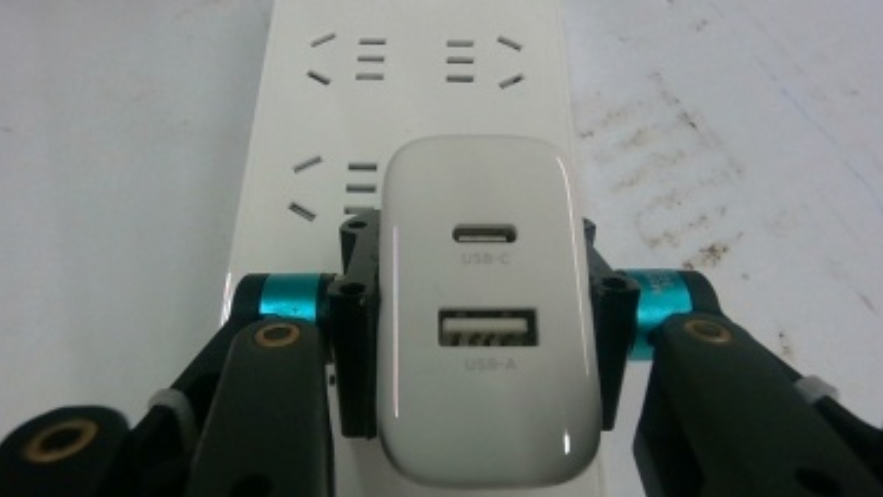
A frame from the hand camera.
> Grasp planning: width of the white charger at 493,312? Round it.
3 centimetres.
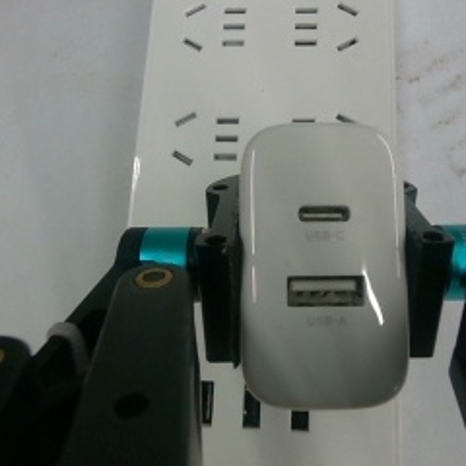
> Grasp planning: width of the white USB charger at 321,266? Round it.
3 centimetres.
